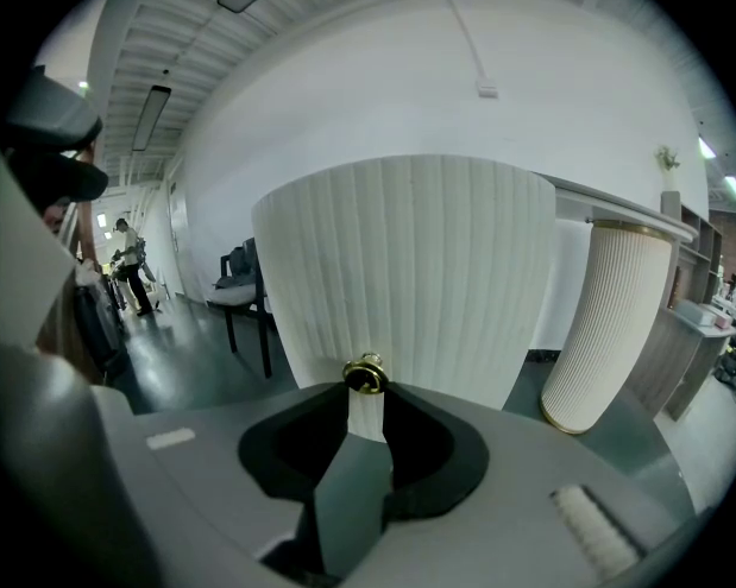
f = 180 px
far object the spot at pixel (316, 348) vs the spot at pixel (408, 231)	spot at pixel (316, 348)
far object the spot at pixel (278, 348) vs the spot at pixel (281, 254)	spot at pixel (278, 348)
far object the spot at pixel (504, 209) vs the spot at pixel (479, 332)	spot at pixel (479, 332)
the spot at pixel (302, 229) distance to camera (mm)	105
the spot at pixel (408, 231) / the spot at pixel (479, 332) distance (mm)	77
